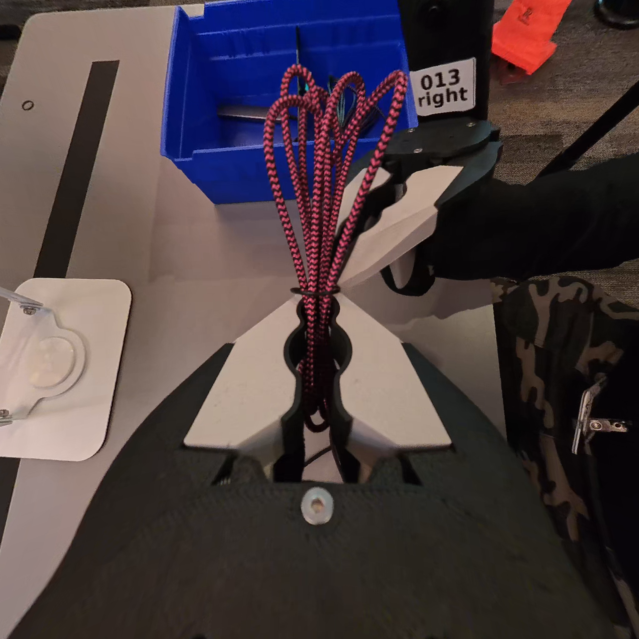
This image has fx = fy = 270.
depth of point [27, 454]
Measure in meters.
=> Approximately 0.323 m.
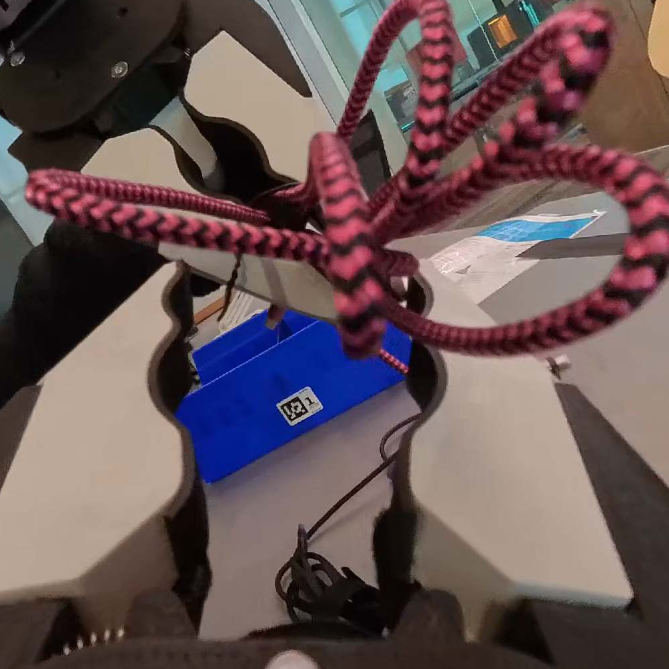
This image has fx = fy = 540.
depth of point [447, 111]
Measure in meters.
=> Approximately 0.059 m.
